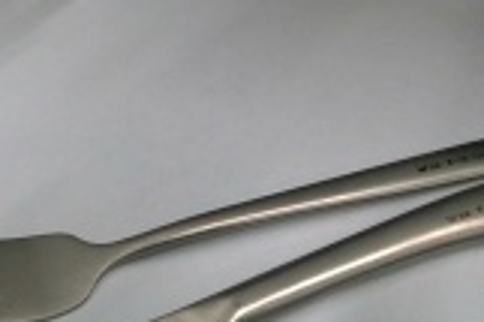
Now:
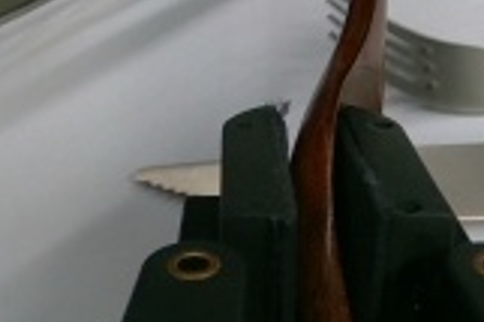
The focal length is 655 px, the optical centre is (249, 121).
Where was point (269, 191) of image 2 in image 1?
on the gripper
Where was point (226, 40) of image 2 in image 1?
out of view
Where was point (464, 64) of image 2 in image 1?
[40, 259]
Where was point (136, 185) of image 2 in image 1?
out of view
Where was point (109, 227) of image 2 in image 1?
out of view
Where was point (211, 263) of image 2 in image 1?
on the gripper
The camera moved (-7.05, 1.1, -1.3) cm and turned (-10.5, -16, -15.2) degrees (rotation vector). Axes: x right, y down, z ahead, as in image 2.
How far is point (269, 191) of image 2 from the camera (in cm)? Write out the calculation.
Match in image 1: it moves with the camera, so can't triangulate
Depth by eye ~ 8.4 cm
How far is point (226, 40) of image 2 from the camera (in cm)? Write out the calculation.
Match in image 1: out of view, so can't triangulate
Depth by eye ~ 18.8 cm
